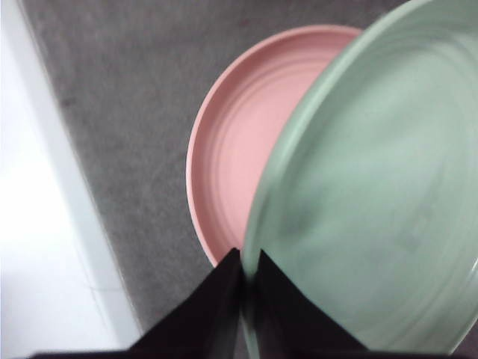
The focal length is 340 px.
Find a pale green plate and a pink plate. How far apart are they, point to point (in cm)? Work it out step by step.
Pale green plate: at (364, 212), depth ≈ 16.0 cm
Pink plate: at (246, 108), depth ≈ 25.0 cm
Offset across the image ≈ 8.8 cm
Depth offset = 25.0 - 16.0 = 9.0 cm
Straight-line distance = sqrt(offset across the image^2 + depth offset^2) = sqrt(8.8^2 + 9.0^2) = 12.6 cm
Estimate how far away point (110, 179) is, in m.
0.24
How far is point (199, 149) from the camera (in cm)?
23.8
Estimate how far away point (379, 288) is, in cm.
17.9
